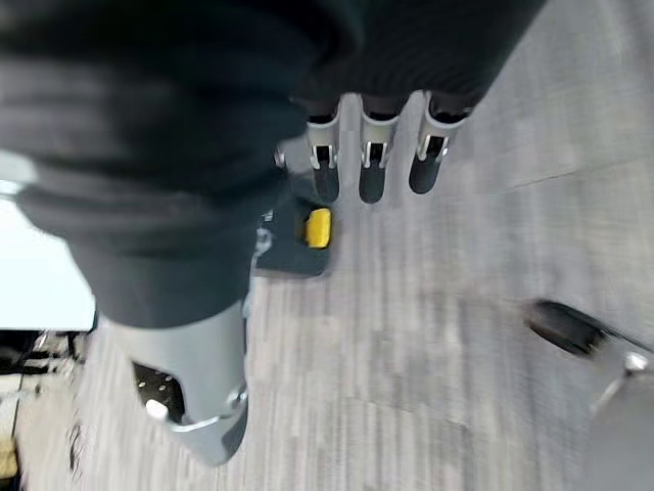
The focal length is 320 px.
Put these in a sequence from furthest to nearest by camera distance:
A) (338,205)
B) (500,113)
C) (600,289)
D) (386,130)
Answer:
(338,205), (500,113), (600,289), (386,130)

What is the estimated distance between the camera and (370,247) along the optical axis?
84.8cm

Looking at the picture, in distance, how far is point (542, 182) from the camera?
610 millimetres

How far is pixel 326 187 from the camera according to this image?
0.569 feet

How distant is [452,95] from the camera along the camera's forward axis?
3.37 inches

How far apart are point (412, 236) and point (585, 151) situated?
1.127 feet

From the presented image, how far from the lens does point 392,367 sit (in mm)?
744

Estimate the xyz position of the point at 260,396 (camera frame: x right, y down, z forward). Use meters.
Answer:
(-0.171, 0.446, 1.056)

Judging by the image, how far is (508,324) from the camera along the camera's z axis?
60.5cm

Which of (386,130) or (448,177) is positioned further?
(448,177)

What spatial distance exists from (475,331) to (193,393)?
0.680 metres

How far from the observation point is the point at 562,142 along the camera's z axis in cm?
59.8

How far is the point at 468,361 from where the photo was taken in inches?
25.18

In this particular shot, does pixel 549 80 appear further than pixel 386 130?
Yes

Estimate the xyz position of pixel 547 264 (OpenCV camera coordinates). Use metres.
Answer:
(0.422, 0.008, 0.582)

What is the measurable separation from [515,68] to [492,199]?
11.25 inches

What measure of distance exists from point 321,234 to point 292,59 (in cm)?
90.3

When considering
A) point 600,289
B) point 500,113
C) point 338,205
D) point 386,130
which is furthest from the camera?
point 338,205

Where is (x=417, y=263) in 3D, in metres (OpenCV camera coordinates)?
(0.244, 0.007, 0.749)

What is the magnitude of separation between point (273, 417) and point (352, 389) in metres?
0.327

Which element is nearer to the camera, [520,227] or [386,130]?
[386,130]

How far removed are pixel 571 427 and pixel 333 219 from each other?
0.691 metres

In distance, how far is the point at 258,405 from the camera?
105.2 centimetres
